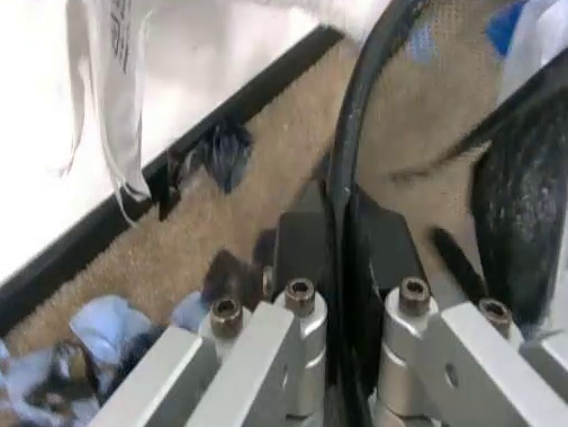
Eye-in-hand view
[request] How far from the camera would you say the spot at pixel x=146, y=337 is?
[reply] approx. 38.7 cm
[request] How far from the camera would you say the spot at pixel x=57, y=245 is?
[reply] approx. 36.5 cm
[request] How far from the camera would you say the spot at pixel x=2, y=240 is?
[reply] approx. 31.5 cm
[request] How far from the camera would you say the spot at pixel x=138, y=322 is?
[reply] approx. 39.3 cm
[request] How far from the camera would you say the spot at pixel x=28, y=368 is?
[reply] approx. 35.7 cm
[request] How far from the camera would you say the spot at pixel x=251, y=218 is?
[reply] approx. 45.9 cm
